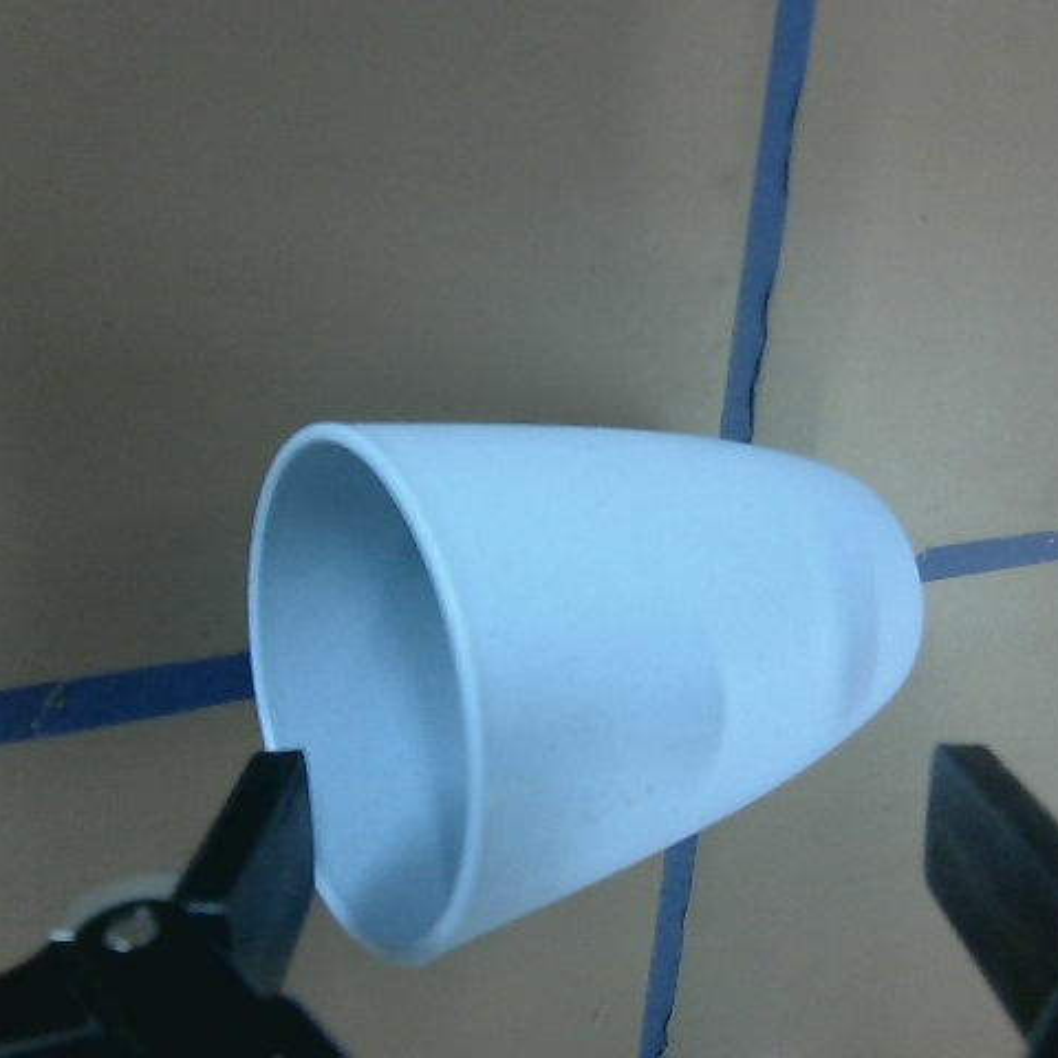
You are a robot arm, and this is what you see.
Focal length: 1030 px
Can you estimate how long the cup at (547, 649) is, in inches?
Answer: I'd say 4.6 in.
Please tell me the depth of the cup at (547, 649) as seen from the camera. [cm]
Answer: The depth is 13.1 cm.
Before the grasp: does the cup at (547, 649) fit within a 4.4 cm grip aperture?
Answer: no
